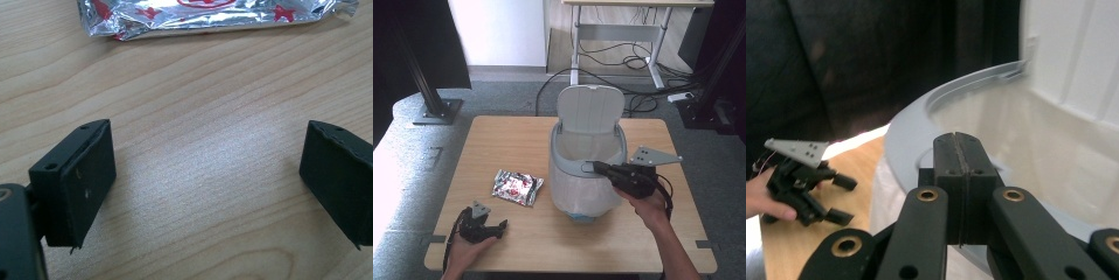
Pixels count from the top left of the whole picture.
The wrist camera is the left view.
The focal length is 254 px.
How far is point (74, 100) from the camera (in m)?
0.12
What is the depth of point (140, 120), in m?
0.12
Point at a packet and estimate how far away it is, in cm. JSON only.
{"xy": [207, 14], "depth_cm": 13.5}
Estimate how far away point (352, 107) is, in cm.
12.0
